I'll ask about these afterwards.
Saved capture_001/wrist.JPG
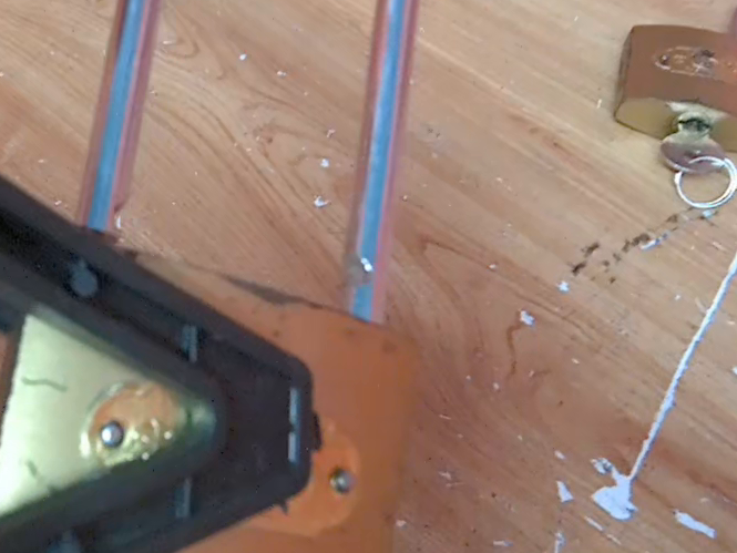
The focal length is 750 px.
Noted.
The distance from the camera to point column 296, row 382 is 9.2 cm.
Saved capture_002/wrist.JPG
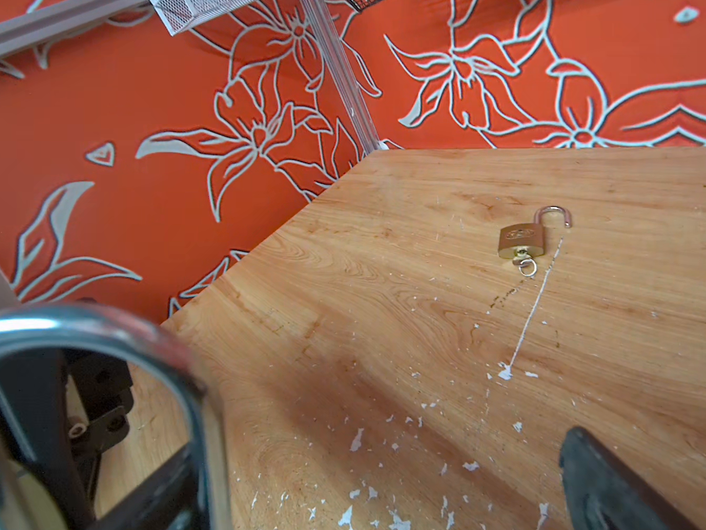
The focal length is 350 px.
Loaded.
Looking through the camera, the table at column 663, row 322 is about 25.9 cm away.
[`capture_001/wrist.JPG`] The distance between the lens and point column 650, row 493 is 24.4 cm.
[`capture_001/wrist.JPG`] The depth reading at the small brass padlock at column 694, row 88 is 31.6 cm.
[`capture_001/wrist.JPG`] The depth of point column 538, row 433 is 24.8 cm.
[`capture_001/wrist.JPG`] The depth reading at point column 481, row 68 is 33.2 cm.
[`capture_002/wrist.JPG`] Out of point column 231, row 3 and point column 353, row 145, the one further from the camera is point column 353, row 145.
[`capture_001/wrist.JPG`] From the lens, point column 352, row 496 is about 10.9 cm away.
